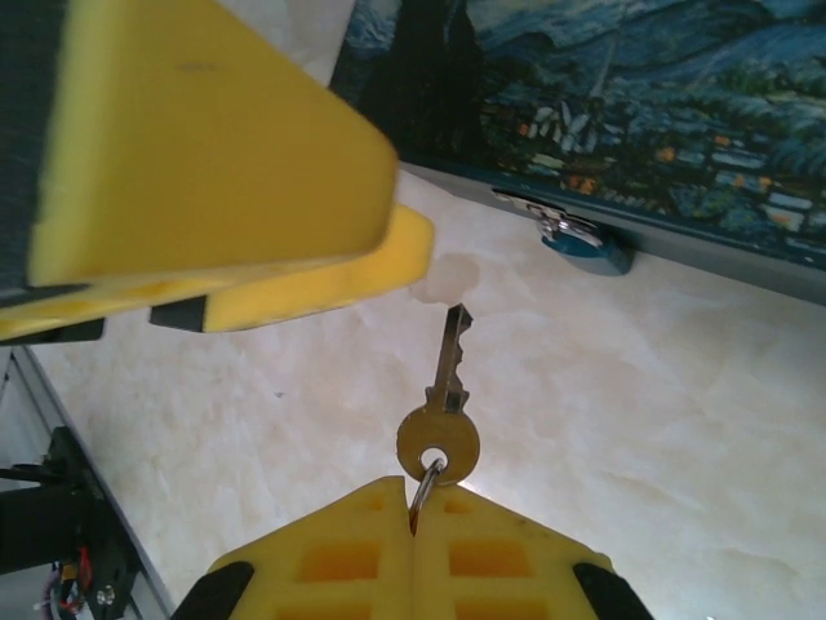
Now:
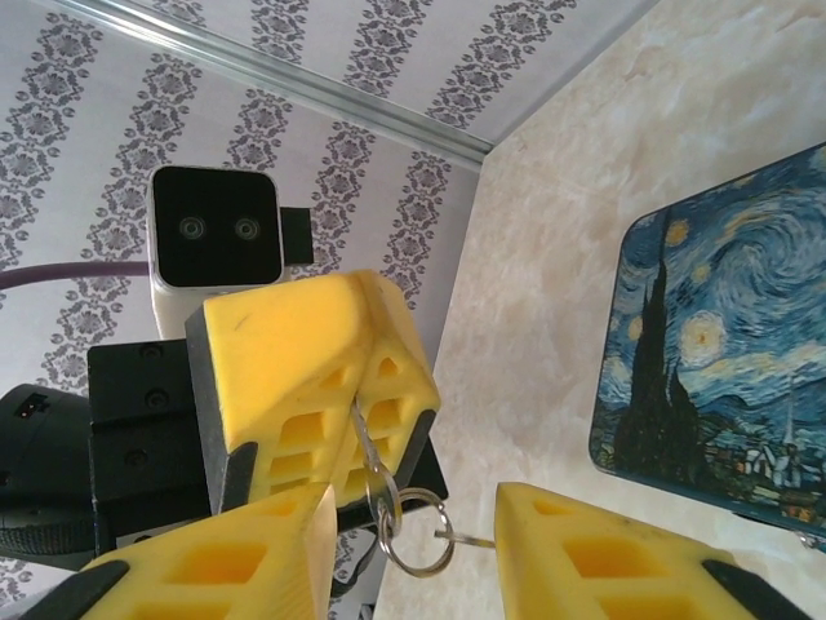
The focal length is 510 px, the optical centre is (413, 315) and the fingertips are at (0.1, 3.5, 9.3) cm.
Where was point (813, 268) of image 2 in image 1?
out of view
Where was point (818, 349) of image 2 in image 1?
out of view
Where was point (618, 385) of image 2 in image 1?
[378, 23]
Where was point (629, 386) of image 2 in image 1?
[392, 25]
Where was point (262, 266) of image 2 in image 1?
out of view
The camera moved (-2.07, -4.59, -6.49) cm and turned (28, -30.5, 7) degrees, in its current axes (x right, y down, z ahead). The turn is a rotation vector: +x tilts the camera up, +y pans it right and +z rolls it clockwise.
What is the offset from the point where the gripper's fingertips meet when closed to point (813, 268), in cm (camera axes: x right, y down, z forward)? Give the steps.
In image 1: out of view, so can't triangulate
Estimated depth ≈ 16.5 cm
Right of the camera ≈ 13.2 cm
Down from the camera ≈ -1.6 cm
From the fingertips = (right, down, depth) - fingertips = (13.2, -1.6, 16.5) - (0.1, 3.5, 9.3) = (13.1, -5.1, 7.2) cm
Would the fingertips close on that exact spot? no
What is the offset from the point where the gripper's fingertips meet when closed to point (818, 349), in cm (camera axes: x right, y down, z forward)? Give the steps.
In image 1: out of view, so can't triangulate
Estimated depth ≈ 15.7 cm
Right of the camera ≈ 12.7 cm
Down from the camera ≈ 1.1 cm
From the fingertips = (right, down, depth) - fingertips = (12.7, 1.1, 15.7) - (0.1, 3.5, 9.3) = (12.6, -2.4, 6.4) cm
Would the fingertips close on that exact spot? no
